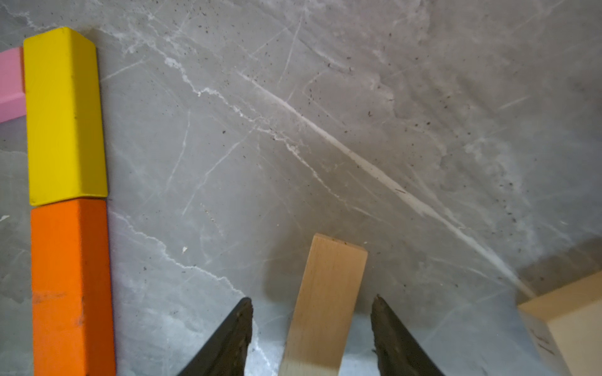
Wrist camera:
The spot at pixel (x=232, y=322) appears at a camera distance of 3.1 in.
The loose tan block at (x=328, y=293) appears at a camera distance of 3.7 in.
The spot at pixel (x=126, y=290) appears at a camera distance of 4.7 in.
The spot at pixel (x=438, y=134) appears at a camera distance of 4.4 in.
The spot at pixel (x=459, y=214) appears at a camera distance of 4.2 in.
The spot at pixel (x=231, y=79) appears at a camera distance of 4.9 in.
